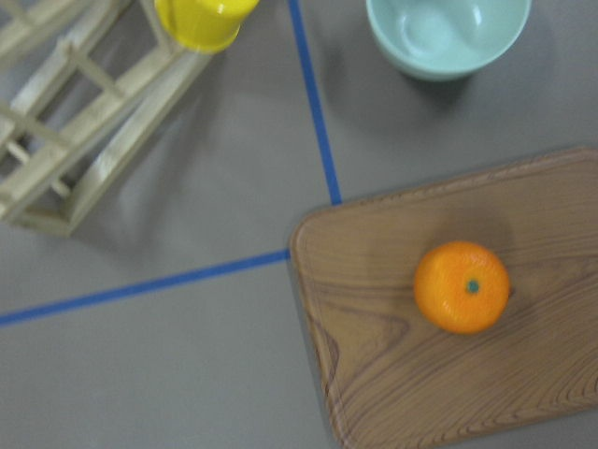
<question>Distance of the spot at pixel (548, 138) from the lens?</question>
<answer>Approximately 39.8cm</answer>
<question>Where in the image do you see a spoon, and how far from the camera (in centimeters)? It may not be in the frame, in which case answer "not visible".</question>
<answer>not visible</answer>
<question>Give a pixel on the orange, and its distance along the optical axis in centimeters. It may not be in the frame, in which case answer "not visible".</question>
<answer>(462, 287), 33.1cm</answer>
